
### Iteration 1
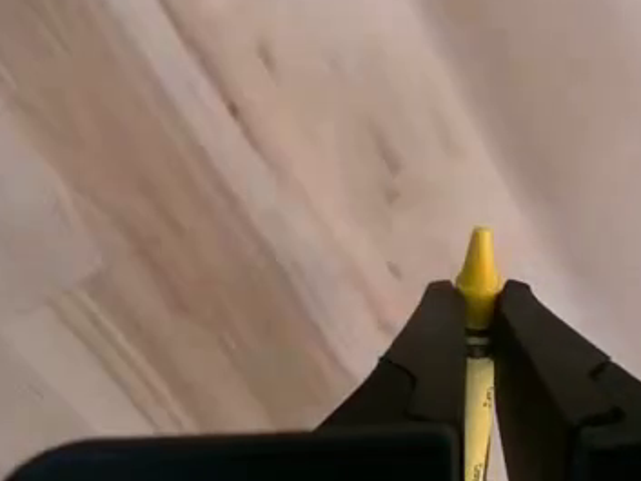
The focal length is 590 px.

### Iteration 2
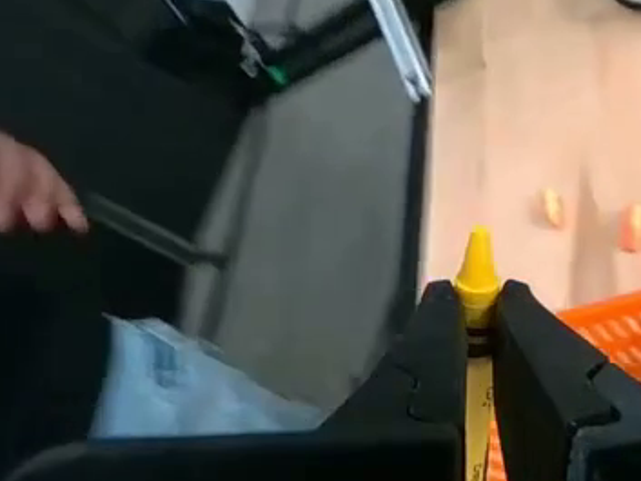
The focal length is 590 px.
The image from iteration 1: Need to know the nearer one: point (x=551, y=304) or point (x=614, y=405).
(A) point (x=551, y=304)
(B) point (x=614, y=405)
B
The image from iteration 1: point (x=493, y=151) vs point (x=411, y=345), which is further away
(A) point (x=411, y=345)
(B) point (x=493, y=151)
B
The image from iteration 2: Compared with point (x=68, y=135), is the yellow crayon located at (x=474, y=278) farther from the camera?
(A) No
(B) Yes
A
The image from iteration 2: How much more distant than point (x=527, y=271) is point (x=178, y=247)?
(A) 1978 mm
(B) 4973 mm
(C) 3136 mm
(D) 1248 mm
A
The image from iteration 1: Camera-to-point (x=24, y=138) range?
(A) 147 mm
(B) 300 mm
A
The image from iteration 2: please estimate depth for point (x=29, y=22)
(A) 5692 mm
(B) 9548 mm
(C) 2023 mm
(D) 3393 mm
C
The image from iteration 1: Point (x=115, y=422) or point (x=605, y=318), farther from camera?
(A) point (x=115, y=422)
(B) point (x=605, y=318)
A
